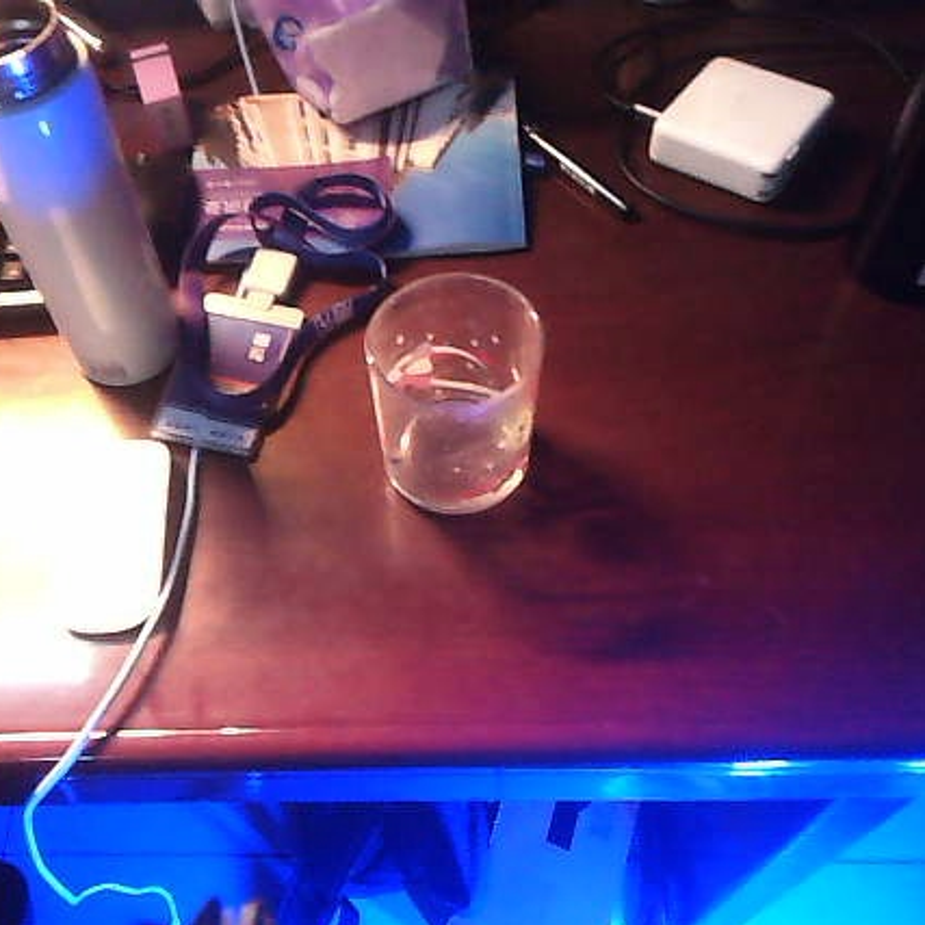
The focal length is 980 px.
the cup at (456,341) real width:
72 mm.
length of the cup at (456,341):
115 mm.
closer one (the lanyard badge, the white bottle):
The white bottle.
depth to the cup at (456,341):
474 mm.
